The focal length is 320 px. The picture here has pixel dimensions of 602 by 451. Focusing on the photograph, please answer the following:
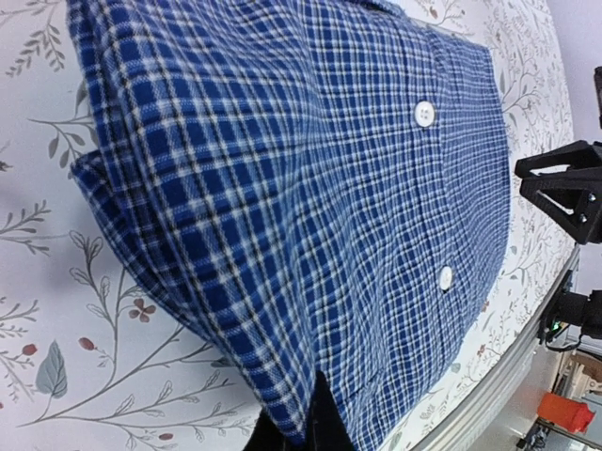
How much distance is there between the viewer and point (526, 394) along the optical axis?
0.49m

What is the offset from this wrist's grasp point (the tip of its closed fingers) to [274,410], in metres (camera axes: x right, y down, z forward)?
(-0.006, -0.007, -0.027)

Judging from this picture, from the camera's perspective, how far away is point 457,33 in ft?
0.77

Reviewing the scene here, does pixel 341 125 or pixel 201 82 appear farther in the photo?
pixel 341 125

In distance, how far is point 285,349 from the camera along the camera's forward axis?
0.07 meters

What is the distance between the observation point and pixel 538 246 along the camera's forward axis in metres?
0.38

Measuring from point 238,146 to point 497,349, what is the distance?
0.43 metres

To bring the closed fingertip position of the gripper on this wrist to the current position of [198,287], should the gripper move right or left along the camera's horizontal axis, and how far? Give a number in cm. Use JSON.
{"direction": "left", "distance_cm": 2.1}

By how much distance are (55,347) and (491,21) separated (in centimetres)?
46.5

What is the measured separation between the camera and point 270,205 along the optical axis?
7.5 cm

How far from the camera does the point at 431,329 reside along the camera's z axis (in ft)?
0.58

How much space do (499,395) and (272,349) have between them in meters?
0.51

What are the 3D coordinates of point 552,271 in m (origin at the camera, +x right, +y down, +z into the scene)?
(0.451, 0.088, 0.441)

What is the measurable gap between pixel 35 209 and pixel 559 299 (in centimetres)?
72.5

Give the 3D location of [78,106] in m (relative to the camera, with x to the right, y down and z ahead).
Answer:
(-0.094, -0.049, 0.110)

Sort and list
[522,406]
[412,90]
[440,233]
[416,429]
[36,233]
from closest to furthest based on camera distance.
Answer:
[36,233] < [412,90] < [440,233] < [416,429] < [522,406]

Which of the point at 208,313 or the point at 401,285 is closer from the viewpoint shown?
the point at 208,313

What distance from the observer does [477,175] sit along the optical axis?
0.710ft

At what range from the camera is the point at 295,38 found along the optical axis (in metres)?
0.11

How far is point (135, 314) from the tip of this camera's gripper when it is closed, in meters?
0.09

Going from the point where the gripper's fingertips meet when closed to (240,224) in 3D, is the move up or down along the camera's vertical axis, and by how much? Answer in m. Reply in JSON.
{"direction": "up", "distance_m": 0.051}

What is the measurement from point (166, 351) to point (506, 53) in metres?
0.43

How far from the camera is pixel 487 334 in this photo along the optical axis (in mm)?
313

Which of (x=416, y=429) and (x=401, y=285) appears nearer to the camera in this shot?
(x=401, y=285)

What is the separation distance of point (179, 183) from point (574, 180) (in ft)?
0.88

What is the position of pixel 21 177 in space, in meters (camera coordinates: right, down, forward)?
(-0.118, -0.019, 0.100)

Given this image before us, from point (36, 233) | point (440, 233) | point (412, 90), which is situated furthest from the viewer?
point (440, 233)
